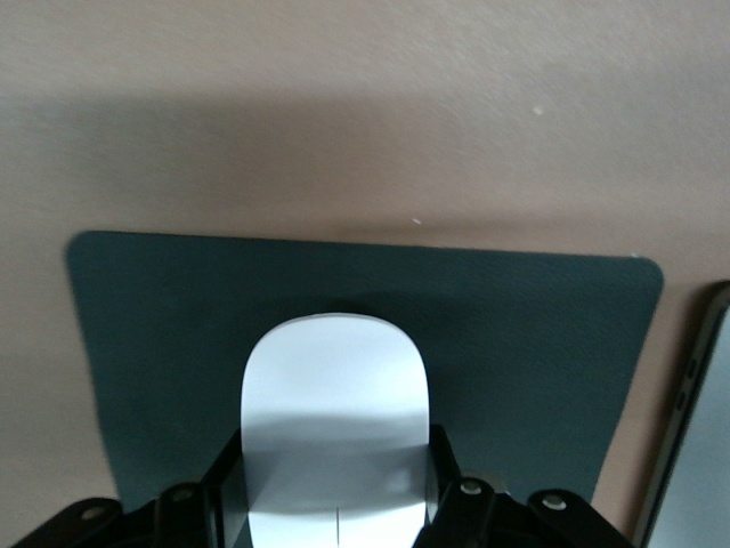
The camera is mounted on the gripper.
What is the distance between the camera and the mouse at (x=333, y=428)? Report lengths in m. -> The camera is separated from the mouse at (x=333, y=428) by 0.140 m.
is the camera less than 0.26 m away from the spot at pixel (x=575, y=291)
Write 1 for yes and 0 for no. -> 1
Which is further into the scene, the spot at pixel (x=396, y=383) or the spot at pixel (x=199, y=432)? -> From the camera's viewpoint, the farther of the spot at pixel (x=396, y=383) and the spot at pixel (x=199, y=432) is the spot at pixel (x=199, y=432).
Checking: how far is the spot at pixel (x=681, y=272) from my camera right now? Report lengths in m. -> The z-distance from the camera to the spot at pixel (x=681, y=272) is 0.157 m.
